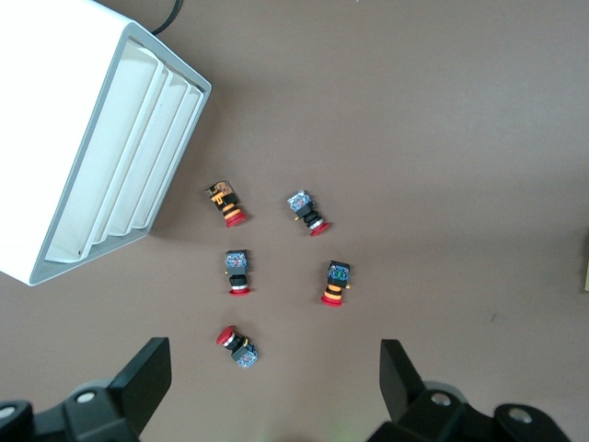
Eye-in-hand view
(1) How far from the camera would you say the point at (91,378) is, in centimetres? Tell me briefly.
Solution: Along the camera's viewing axis, the point at (91,378) is 69.8 centimetres out.
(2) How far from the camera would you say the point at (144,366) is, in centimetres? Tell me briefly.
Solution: Along the camera's viewing axis, the point at (144,366) is 12.5 centimetres out.
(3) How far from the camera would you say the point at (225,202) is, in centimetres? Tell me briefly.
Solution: Along the camera's viewing axis, the point at (225,202) is 60.6 centimetres out.
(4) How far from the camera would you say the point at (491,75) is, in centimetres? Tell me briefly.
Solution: Along the camera's viewing axis, the point at (491,75) is 58.8 centimetres out.
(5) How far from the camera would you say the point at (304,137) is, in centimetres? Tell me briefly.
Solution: Along the camera's viewing axis, the point at (304,137) is 61.2 centimetres out.
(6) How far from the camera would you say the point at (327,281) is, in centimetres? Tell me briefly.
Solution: Along the camera's viewing axis, the point at (327,281) is 65.3 centimetres out.
